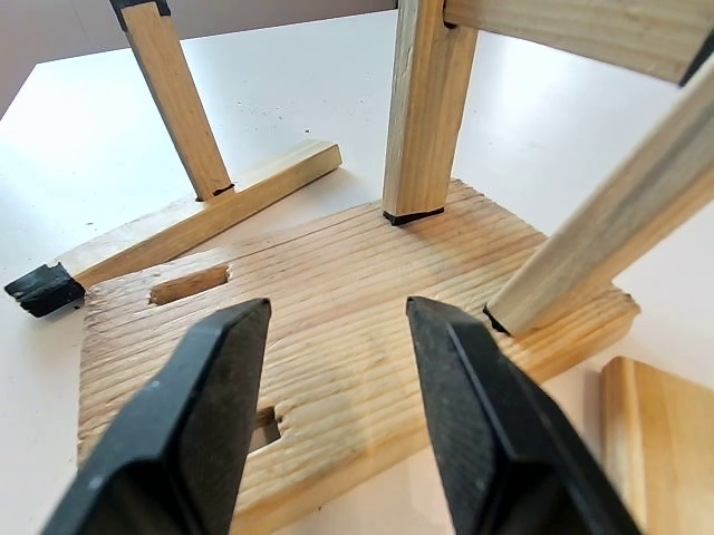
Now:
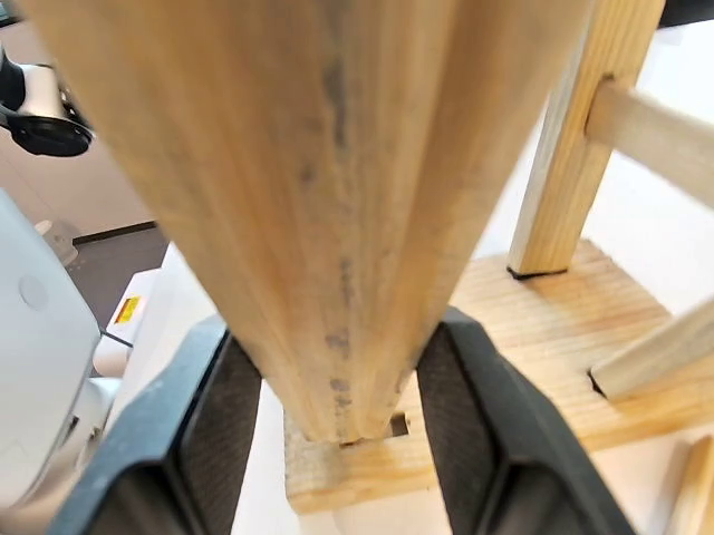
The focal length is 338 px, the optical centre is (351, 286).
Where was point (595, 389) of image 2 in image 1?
[495, 327]
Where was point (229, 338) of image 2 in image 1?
on the gripper
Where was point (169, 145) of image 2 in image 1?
out of view
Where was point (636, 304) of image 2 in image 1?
[517, 233]
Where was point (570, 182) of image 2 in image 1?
[436, 89]
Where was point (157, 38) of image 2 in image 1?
out of view
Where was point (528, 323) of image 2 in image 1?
[413, 268]
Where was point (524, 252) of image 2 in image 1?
[398, 187]
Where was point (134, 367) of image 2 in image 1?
out of view
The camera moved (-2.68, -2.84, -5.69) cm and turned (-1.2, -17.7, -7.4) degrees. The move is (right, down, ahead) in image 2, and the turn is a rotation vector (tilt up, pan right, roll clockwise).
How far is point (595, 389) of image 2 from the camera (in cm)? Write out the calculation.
Match in image 1: (495, 327)
Lens distortion: small
Without the rotation = (495, 327) rotated by (1.2, 17.7, 7.4) degrees = (633, 357)
Shift in x = 633 - 595 = 38 px
Pixels from centre = 633 - 351 = 282 px
Depth = (focal length * move right - pixels from centre * move ahead) / shift = (338 * (-2.68) - 282 * (-5.69)) / 38 = (-905.84 - (-1604.58)) / 38 = 698.74 / 38 = 18.4 cm
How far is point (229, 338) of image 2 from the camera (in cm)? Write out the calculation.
Match in image 1: it moves with the camera, so can't triangulate
Estimated depth ~ 7.1 cm
